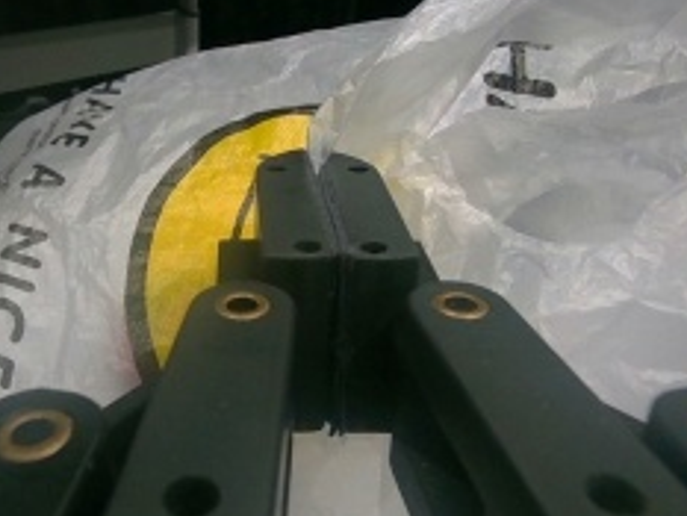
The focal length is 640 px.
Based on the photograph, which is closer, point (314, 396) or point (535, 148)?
point (314, 396)

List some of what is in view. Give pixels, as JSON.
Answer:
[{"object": "film", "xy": [673, 166]}]

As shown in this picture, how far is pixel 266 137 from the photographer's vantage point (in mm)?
136

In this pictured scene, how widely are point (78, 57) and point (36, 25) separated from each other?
19.9cm

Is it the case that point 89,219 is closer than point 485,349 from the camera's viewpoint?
No

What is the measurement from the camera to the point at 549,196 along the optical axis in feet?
0.500

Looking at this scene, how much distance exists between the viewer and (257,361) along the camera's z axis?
68 mm

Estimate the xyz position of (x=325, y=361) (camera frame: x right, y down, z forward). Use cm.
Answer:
(-0.3, 1.4, 8.8)

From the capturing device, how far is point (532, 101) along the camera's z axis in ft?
0.502

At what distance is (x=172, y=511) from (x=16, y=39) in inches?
74.39

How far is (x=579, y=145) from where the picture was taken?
0.513ft

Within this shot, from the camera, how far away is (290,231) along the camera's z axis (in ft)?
0.292

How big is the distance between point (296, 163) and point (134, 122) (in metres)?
0.047

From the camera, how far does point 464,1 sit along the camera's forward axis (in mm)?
131

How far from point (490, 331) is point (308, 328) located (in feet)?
0.080

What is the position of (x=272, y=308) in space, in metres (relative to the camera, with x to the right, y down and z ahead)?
(-0.009, 0.006, 0.076)

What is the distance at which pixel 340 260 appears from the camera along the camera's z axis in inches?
3.42

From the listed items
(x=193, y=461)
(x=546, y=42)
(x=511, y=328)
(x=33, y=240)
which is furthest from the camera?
(x=546, y=42)
